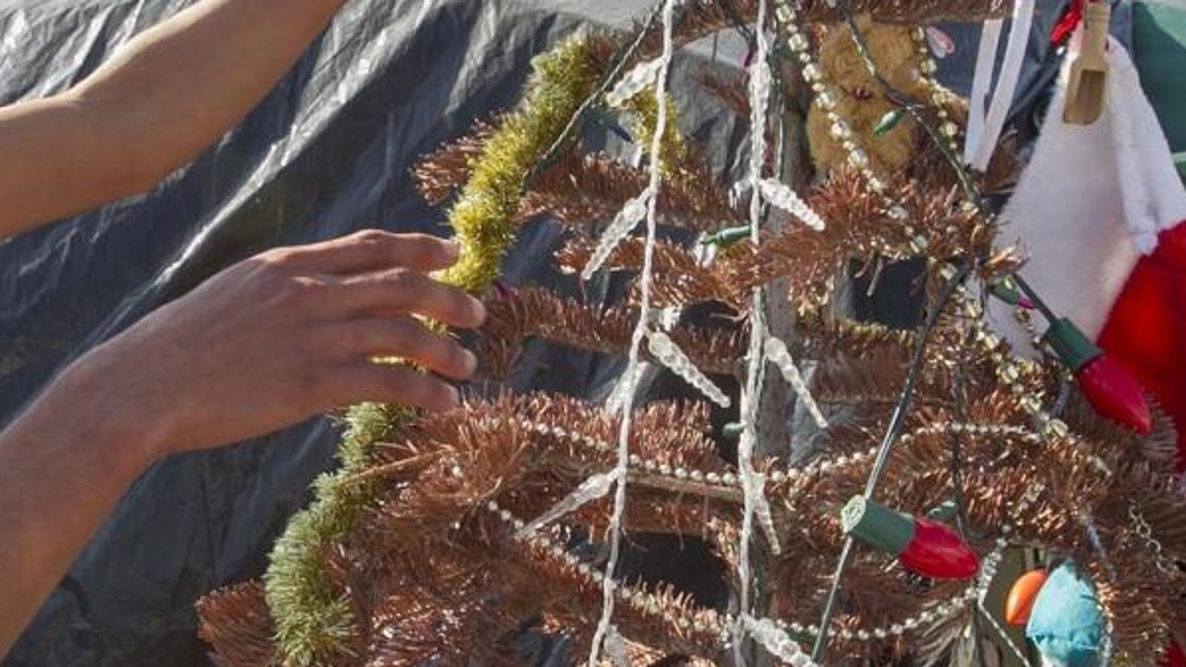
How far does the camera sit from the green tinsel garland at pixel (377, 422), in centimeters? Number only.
110.4

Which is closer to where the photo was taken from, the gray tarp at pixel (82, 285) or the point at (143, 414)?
point at (143, 414)

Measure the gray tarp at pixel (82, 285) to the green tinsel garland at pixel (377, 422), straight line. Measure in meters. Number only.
1.383

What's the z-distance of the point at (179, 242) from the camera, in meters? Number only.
2.412

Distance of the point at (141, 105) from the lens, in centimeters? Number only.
131.2

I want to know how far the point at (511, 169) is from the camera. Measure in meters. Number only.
1.108

